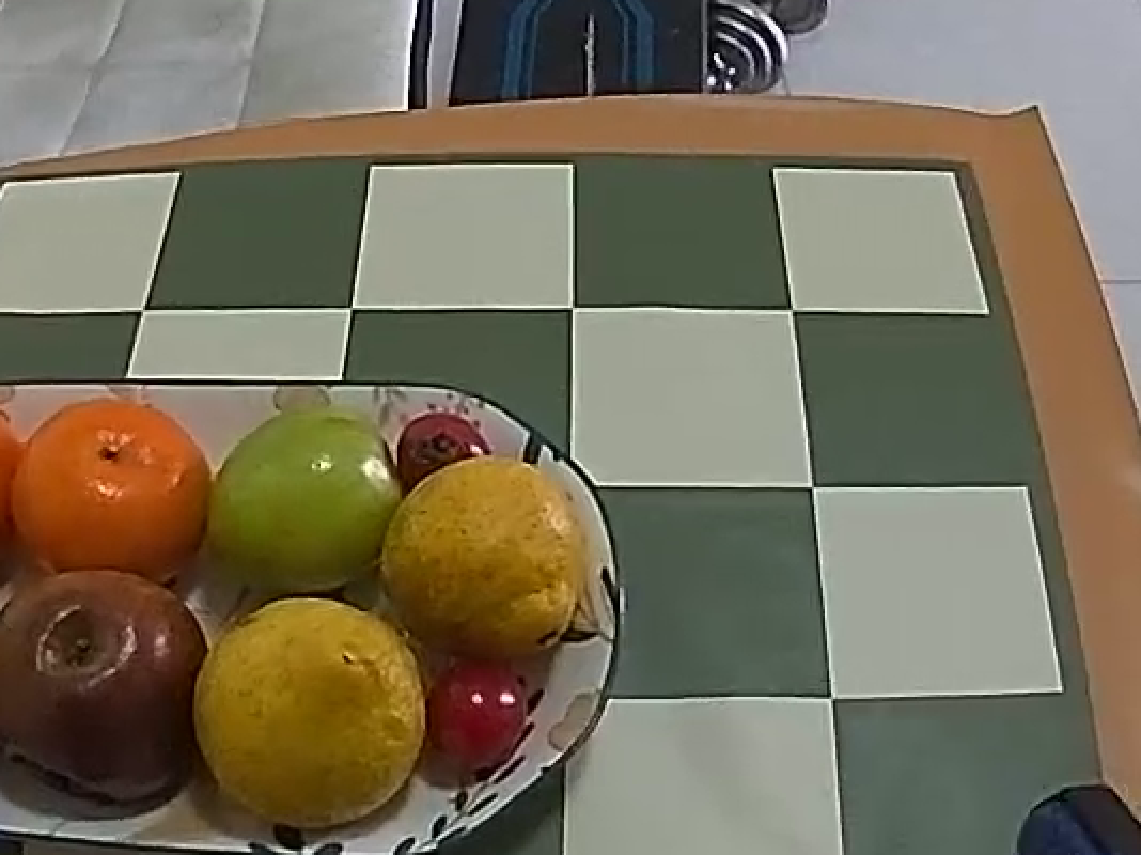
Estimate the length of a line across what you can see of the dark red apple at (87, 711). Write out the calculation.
Actual size ≈ 6.1 cm
Edges: (78, 790), (103, 571)
Apparent size = √((103 - 78)² + (790 - 571)²) = 220 px
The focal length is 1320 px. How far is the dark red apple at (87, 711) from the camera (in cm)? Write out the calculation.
Distance from the camera = focal length · actual size / apparent size = 1320 · 6.1 / 220 = 36.6 cm
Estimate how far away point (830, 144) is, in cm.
51.9
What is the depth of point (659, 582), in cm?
41.1
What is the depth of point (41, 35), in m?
1.093
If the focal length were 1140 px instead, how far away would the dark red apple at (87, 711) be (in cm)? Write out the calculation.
Distance from the camera = focal length · actual size / apparent size = 1140 · 6.1 / 220 = 31.6 cm
